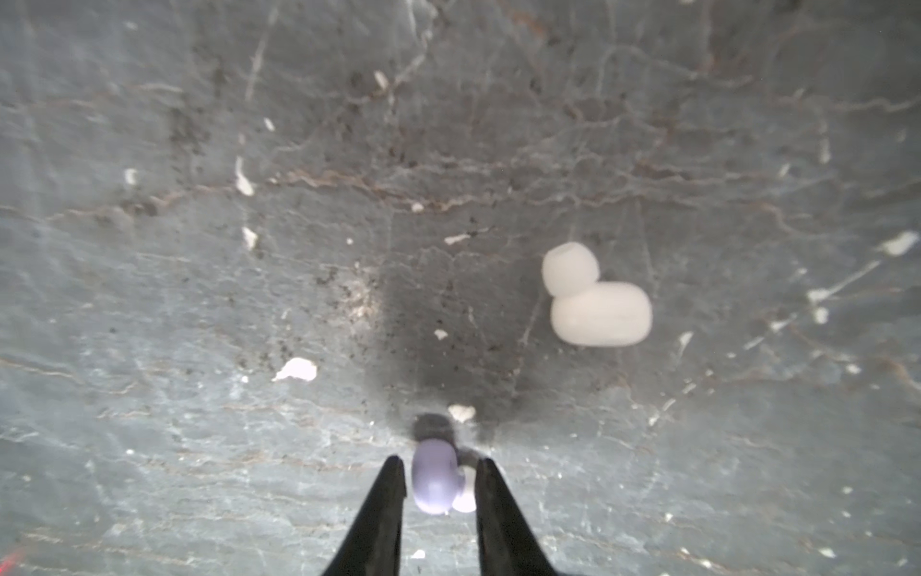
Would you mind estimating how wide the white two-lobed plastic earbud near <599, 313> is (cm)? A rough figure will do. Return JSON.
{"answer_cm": 2}
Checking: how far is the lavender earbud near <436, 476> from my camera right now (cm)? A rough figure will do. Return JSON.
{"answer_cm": 10}
